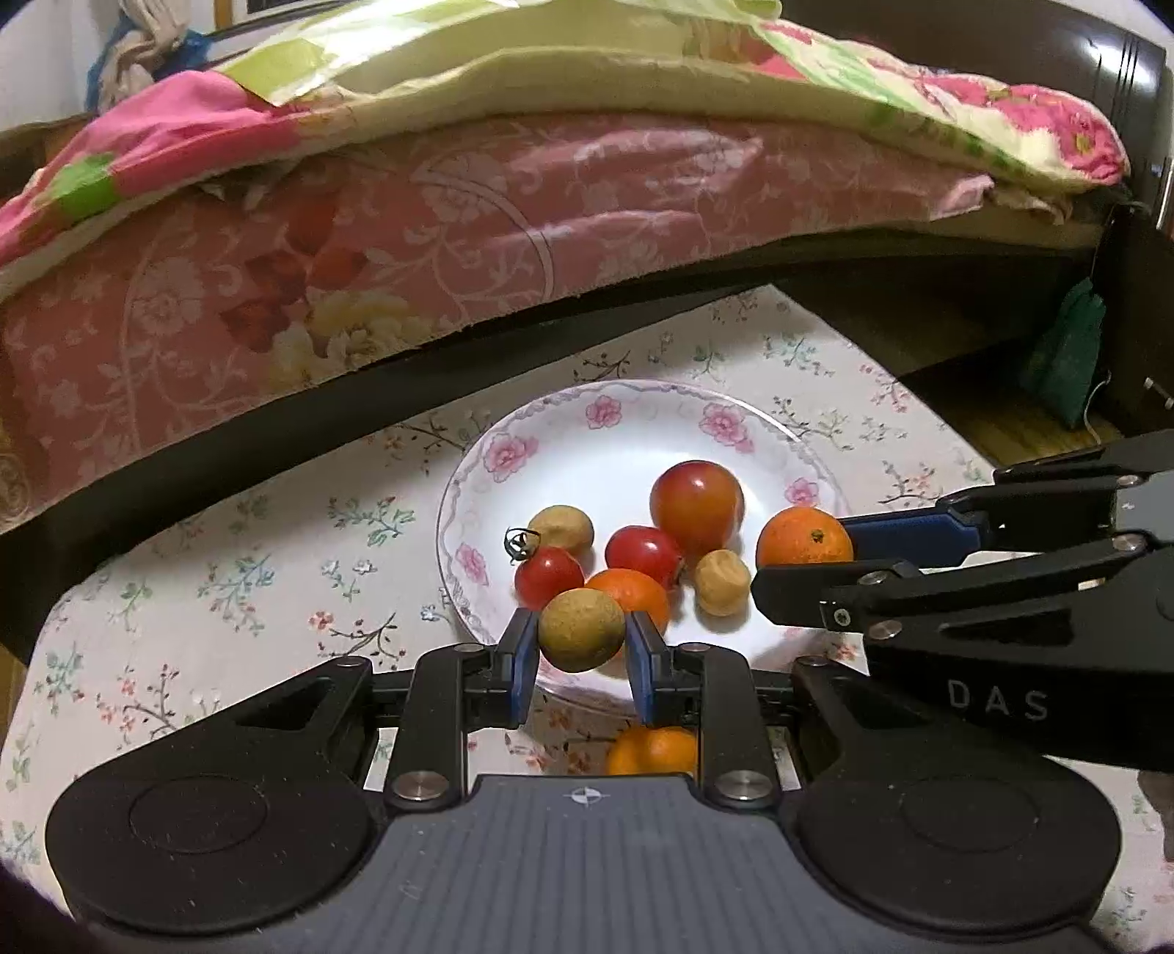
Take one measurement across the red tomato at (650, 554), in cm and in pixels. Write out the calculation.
Real size ~ 3.2 cm
Opposite edges: (609, 538), (682, 566)
Apparent size = sqrt((682 - 609)**2 + (566 - 538)**2) = 78 px
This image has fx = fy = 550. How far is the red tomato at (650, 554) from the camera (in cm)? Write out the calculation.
Distance from the camera = focal length * real size / apparent size = 550 * 3.2 / 78 = 22.6 cm
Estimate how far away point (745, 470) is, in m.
0.275
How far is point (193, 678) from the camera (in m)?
0.200
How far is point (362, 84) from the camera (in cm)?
19.5
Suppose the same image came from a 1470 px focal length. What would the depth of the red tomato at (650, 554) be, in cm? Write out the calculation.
Distance from the camera = focal length * real size / apparent size = 1470 * 3.2 / 78 = 60.3 cm
